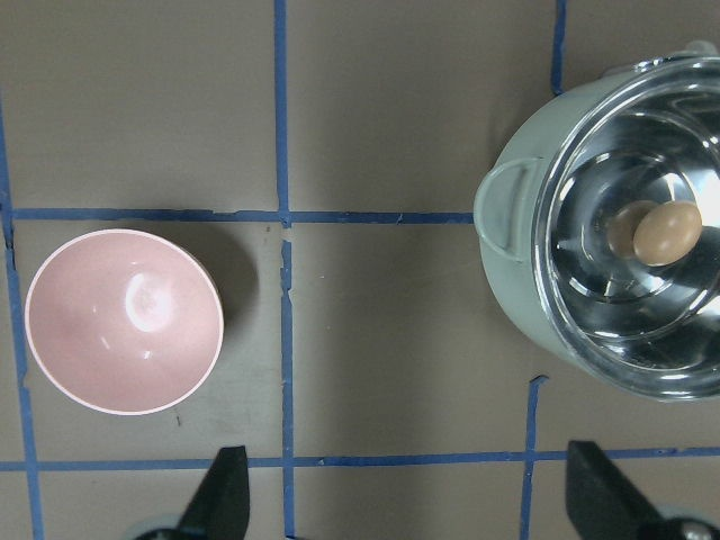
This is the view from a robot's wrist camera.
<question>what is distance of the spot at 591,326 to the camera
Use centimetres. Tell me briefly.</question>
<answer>About 43.9 centimetres from the camera.</answer>
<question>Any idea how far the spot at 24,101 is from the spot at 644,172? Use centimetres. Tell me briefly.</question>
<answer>I get 54.8 centimetres.</answer>
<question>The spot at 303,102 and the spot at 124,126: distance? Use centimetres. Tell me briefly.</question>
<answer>Just about 16.4 centimetres.</answer>
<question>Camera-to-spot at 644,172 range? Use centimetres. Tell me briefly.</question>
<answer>Its depth is about 43.6 centimetres.</answer>
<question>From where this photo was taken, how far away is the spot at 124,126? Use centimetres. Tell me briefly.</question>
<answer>Its depth is about 47.2 centimetres.</answer>
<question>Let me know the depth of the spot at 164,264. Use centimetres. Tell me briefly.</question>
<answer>About 46.3 centimetres.</answer>
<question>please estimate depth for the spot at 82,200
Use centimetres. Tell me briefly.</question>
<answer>I'd say 48.3 centimetres.</answer>
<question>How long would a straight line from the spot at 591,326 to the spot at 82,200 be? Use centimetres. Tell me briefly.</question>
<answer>The distance is about 46.9 centimetres.</answer>
